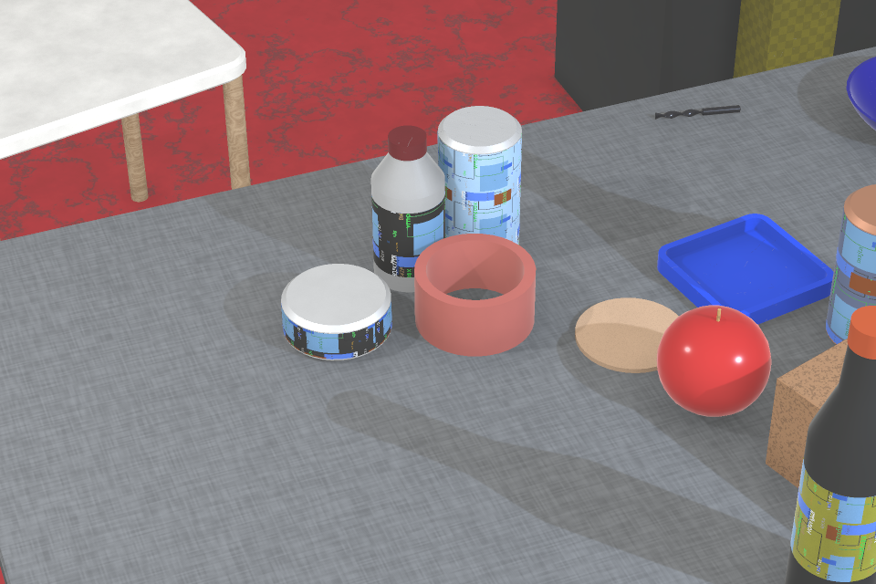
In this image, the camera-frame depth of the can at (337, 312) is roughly 4.8 ft.
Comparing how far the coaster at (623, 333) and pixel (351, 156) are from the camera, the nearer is the coaster at (623, 333).
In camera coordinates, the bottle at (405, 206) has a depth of 4.9 ft.
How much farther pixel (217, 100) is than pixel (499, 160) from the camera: 6.3 ft.
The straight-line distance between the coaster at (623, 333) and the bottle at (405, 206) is 0.6 ft.
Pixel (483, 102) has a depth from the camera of 11.2 ft.
